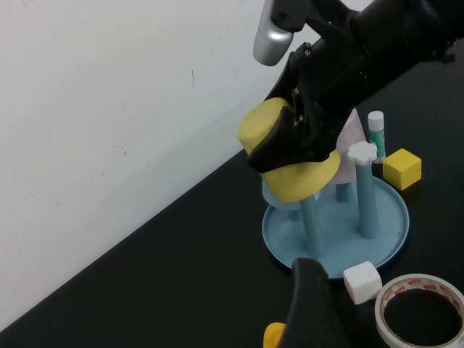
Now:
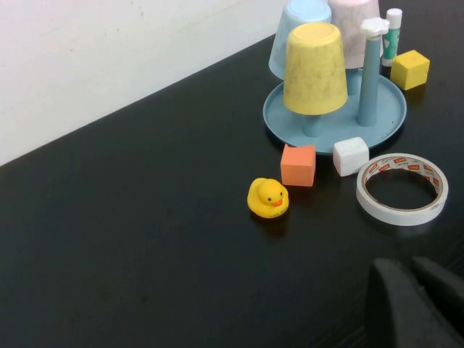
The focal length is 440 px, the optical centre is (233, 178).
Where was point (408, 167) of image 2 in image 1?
[424, 287]
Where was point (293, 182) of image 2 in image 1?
hidden
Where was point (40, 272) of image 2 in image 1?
out of view
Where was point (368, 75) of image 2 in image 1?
[364, 193]
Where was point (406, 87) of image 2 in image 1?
[402, 187]
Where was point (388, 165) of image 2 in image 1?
[403, 287]
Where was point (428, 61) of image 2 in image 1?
[419, 160]
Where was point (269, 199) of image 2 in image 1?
out of view
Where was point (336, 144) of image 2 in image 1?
[345, 272]
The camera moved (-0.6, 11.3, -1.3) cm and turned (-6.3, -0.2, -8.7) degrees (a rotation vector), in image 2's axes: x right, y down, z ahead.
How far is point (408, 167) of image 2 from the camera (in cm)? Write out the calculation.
In image 1: (424, 287)
Lens distortion: small
Without the rotation = (424, 287) rotated by (6.3, 0.2, 8.7) degrees = (407, 264)
Parallax in y = 264 - 167 = 97 px
Pixels from centre = 264 - 178 = 86 px
Depth = (focal length × move down - pixels from centre × move ahead) / parallax = (440 × 11.3 - 86 × (-1.3)) / 97 = (4972 - (-111.8)) / 97 = 5083.8 / 97 = 52.4 cm
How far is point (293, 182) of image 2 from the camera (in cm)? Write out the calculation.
In image 1: hidden, so can't triangulate
Depth ≈ 53.4 cm
